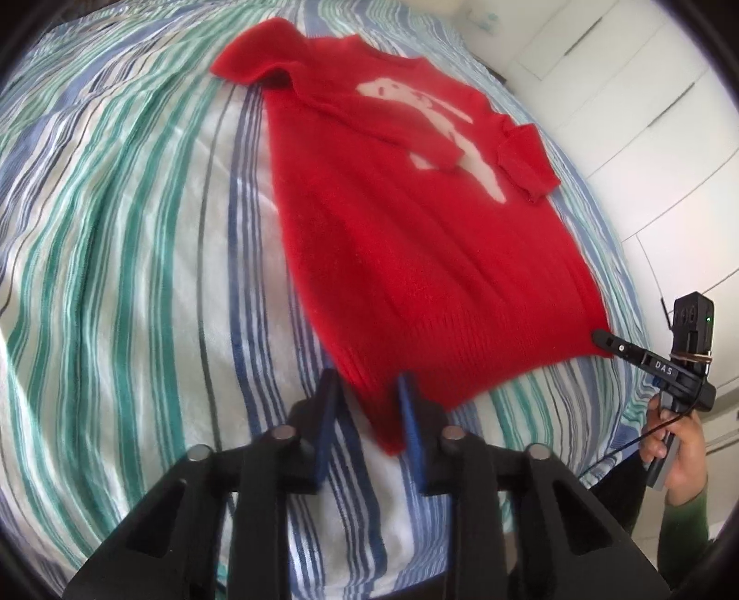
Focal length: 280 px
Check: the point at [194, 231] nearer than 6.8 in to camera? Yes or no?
yes

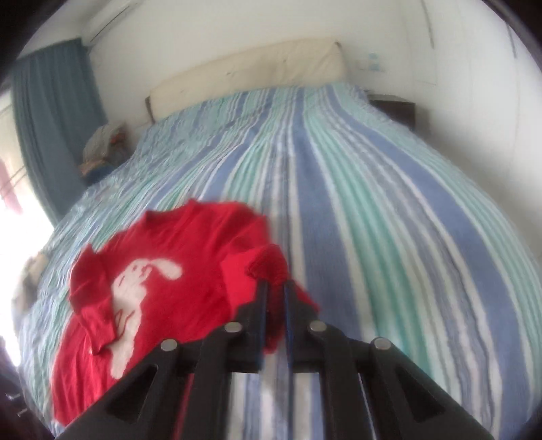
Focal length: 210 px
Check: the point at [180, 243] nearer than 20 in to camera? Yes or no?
yes

